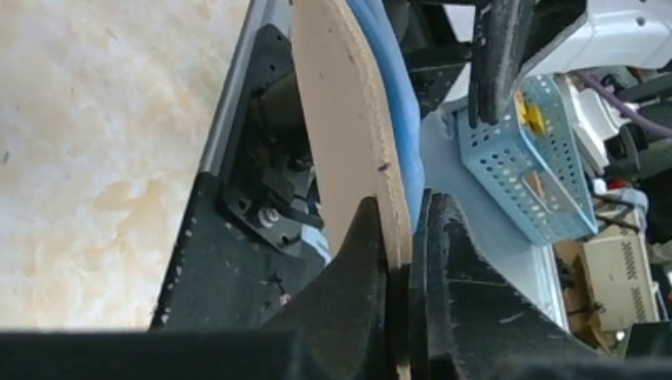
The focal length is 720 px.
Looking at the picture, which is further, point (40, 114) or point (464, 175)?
point (464, 175)

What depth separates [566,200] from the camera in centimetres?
85.5

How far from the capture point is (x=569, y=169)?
0.948 m

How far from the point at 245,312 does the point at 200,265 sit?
0.039 m

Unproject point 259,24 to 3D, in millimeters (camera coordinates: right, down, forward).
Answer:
(-61, -135, 582)

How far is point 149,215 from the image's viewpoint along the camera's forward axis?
399 millimetres

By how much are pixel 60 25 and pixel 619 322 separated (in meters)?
2.907

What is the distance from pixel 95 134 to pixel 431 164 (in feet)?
1.416

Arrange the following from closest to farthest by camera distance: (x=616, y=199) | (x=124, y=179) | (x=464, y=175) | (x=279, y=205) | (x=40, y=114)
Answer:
1. (x=40, y=114)
2. (x=124, y=179)
3. (x=279, y=205)
4. (x=464, y=175)
5. (x=616, y=199)

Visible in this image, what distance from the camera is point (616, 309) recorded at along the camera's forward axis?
2938 mm

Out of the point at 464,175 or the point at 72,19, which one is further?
the point at 464,175

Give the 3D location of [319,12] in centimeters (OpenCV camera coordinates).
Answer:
(-0.3, -3.4, 13.8)

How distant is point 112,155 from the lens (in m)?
0.394

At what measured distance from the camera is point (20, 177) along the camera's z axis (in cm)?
34.2

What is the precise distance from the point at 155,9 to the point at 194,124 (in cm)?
8.3

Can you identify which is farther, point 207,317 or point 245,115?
point 245,115

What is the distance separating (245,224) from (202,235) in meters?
0.034

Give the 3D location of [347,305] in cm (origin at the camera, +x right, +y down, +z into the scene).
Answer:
(0.2, 1.4, 9.3)

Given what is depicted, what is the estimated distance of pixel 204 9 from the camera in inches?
20.65

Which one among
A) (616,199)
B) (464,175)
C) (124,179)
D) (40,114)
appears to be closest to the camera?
(40,114)

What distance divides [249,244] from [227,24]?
7.18 inches

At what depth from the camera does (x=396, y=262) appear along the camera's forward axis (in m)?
0.113

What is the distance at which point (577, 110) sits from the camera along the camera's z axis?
137.2 centimetres
